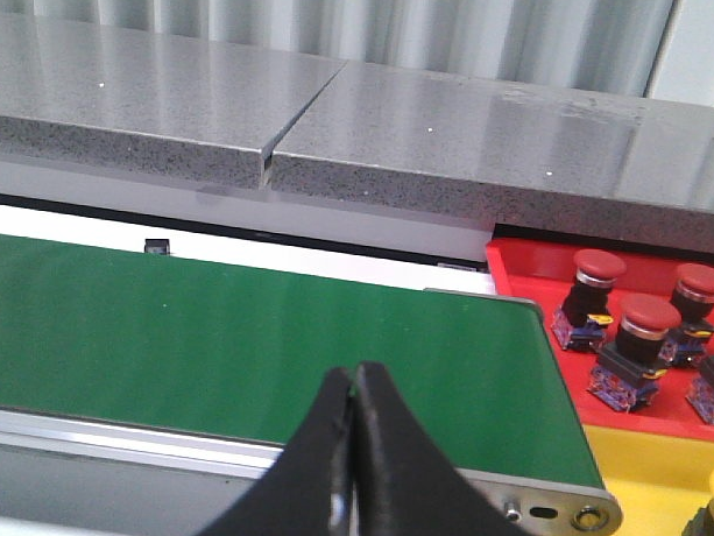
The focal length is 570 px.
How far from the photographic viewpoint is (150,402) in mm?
265

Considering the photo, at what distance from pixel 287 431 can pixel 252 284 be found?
12.7 centimetres

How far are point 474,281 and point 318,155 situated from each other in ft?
0.615

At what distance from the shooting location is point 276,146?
1.843ft

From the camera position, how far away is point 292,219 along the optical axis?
565mm

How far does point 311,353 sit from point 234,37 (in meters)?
0.817

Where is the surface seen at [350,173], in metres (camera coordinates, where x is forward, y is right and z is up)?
(0.519, -0.006, 0.086)

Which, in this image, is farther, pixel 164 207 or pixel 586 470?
pixel 164 207

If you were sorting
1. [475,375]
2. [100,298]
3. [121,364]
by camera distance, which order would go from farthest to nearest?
[100,298], [475,375], [121,364]

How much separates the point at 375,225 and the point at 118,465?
349mm

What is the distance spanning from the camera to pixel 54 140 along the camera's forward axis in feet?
1.751

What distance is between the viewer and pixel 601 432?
341mm

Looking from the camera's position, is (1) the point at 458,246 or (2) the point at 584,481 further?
(1) the point at 458,246

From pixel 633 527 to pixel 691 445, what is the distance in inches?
2.44

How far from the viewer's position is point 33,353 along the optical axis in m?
0.285

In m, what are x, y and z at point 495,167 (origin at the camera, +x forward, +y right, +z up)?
(0.546, 0.132, 0.096)

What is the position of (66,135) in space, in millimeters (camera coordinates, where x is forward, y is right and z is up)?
(530, -268, 122)

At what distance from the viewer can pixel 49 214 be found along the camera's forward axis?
1.889 feet

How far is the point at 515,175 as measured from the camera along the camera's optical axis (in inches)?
20.91

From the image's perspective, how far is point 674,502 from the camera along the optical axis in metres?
0.333

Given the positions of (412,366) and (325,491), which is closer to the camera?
(325,491)

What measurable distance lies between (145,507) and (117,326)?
0.095m

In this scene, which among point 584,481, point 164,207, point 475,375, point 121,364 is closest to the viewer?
point 584,481
